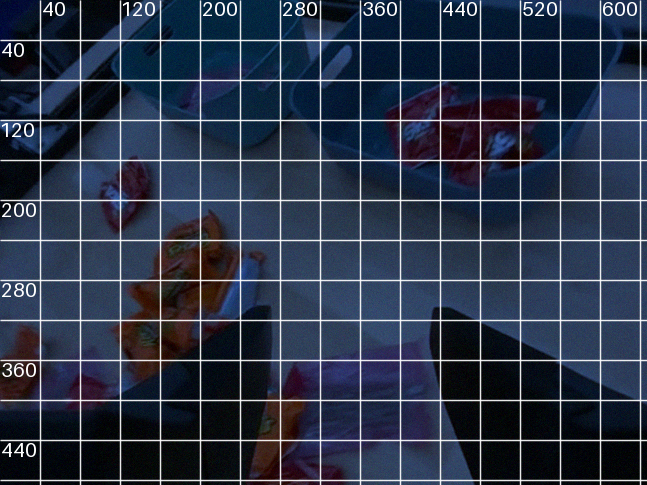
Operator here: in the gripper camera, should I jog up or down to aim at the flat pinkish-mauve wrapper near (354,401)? Move down in the image.
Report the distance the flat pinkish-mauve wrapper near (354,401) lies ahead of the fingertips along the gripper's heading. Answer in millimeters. I'd say 131mm.
